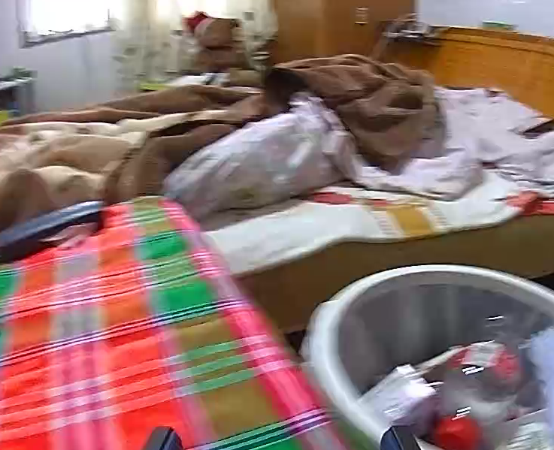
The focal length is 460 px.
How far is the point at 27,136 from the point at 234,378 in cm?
152.1

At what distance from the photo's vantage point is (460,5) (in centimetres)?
185.6

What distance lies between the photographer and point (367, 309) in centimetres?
36.4

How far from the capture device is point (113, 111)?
1.558 m

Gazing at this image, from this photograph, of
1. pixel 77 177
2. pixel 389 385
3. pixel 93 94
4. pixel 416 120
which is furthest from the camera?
pixel 93 94

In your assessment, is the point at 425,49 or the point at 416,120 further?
the point at 425,49

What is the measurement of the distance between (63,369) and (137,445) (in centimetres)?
9.7

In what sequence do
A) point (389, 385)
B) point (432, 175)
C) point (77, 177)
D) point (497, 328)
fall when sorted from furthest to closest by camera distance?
point (432, 175) → point (77, 177) → point (497, 328) → point (389, 385)

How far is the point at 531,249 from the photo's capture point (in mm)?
906

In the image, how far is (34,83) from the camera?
237.0cm

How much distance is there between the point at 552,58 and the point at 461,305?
1410mm

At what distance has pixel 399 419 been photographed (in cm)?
26.2

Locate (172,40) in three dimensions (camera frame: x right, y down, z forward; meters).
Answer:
(-0.606, -1.111, 2.546)

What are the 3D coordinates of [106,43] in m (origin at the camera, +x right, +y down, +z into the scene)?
(-0.989, -1.116, 2.469)

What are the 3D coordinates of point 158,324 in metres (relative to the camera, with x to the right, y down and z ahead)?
(-0.090, 0.073, 0.336)

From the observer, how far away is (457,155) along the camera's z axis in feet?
3.473

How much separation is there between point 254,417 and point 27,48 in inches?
109.19

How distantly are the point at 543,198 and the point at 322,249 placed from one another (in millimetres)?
590

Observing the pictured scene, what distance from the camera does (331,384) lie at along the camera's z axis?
0.857 feet

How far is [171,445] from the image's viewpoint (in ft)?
0.323

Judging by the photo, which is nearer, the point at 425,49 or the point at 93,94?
the point at 425,49

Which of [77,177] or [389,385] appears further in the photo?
[77,177]

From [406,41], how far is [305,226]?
165.1 cm
